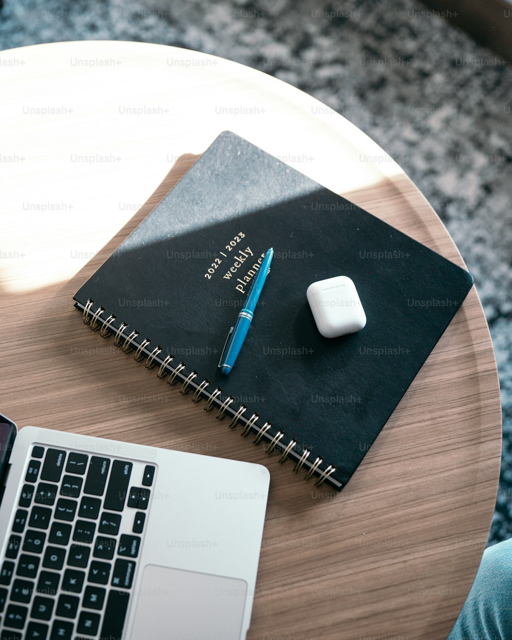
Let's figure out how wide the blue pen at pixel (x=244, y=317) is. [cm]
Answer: About 1.2 cm.
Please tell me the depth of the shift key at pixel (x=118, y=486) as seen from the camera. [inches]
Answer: Maybe 29.0 in.
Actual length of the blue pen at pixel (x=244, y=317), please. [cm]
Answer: I'd put the blue pen at pixel (x=244, y=317) at 11.6 cm.
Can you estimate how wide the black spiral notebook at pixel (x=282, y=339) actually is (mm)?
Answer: Something like 225 mm.
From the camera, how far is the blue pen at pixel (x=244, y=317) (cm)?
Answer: Roughly 78.7 cm.
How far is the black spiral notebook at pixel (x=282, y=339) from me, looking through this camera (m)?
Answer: Somewhere near 0.793 m.
